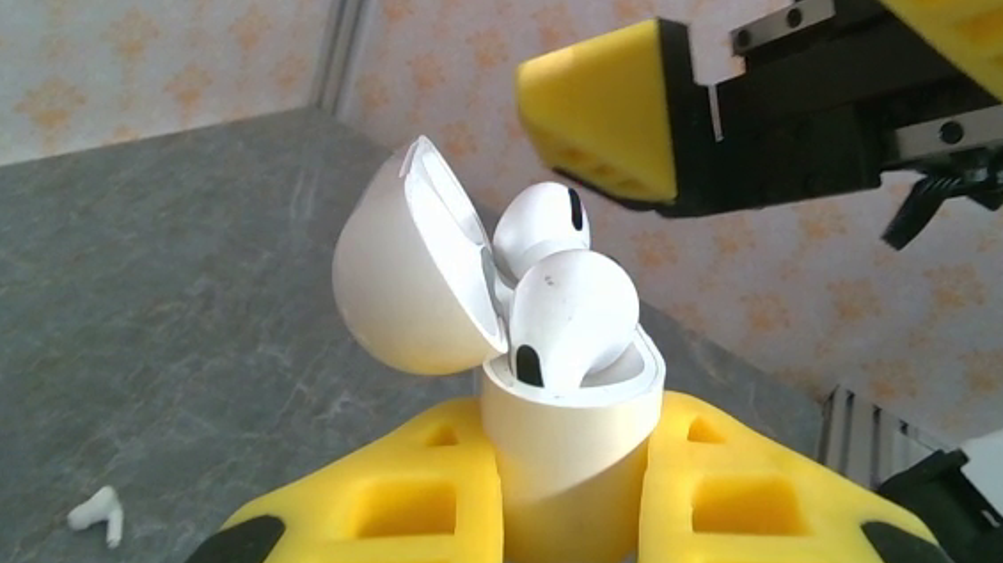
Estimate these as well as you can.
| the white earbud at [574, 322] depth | 0.08m. |
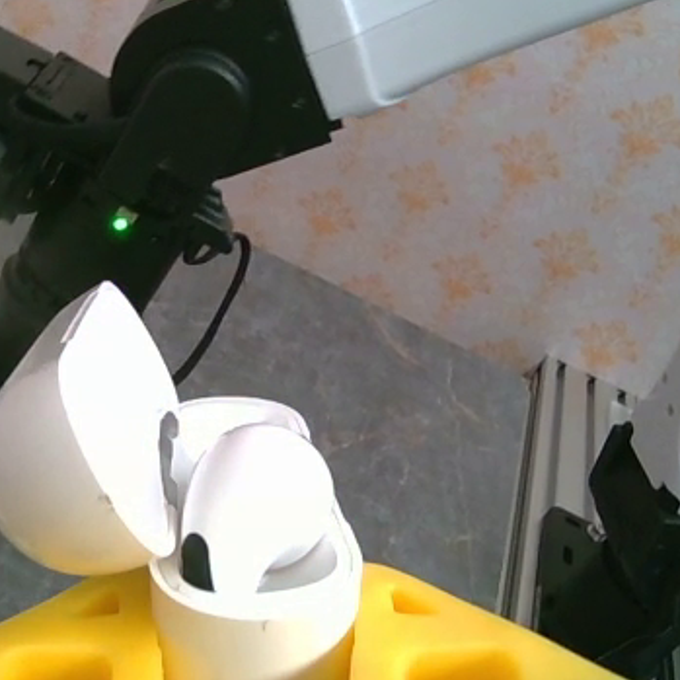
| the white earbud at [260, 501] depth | 0.07m. |
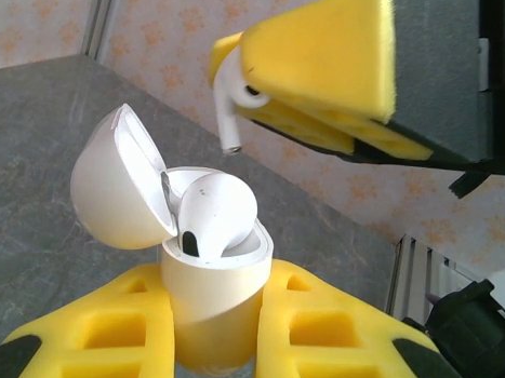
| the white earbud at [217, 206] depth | 0.08m. |
